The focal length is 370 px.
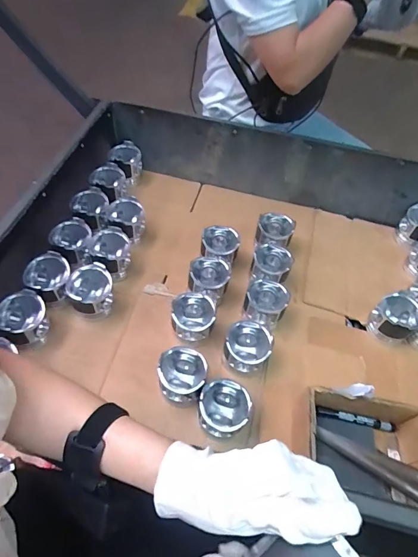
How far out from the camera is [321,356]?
2.342 ft

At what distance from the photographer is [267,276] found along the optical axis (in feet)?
2.508

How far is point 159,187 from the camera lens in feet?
3.260

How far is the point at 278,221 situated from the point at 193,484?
2.189ft

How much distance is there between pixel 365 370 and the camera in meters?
0.713

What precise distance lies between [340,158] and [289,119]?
0.550 ft

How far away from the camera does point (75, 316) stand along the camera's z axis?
0.730 meters

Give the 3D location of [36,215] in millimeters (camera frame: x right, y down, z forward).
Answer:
(-315, -115, 674)

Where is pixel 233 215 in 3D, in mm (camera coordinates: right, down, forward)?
(62, -159, 931)

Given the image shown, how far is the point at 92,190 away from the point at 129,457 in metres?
0.666

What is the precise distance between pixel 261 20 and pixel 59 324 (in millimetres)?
687

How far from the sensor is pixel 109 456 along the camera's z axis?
1.010 feet

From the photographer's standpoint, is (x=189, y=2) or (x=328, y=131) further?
(x=189, y=2)

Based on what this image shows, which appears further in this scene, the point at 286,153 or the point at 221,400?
the point at 286,153

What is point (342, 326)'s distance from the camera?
2.517 ft

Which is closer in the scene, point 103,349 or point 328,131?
point 103,349

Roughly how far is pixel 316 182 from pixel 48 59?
0.673 metres

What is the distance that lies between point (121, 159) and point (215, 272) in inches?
15.18

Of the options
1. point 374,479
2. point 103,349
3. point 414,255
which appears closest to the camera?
point 374,479

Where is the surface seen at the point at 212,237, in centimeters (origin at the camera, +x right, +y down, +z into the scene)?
(0.9, -9.3, 83.3)

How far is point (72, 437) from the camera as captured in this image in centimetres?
31.6

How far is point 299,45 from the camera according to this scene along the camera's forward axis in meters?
0.679

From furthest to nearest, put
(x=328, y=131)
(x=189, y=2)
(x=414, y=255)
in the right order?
(x=189, y=2), (x=328, y=131), (x=414, y=255)
